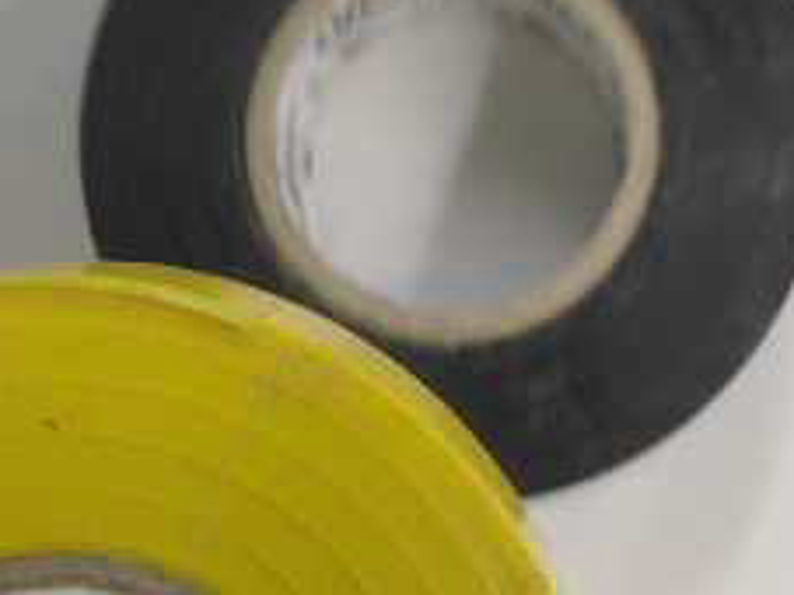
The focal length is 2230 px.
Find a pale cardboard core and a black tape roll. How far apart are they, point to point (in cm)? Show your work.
Pale cardboard core: pixel (456, 197), depth ≈ 21.1 cm
Black tape roll: pixel (578, 390), depth ≈ 20.0 cm
Offset across the image ≈ 2.2 cm
Depth offset = 21.1 - 20.0 = 1.1 cm
Total distance = √(offset across the image² + depth offset²) = √(2.2² + 1.1²) = 2.5 cm
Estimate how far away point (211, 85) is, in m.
0.200
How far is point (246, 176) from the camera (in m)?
0.200
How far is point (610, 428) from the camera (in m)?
0.200
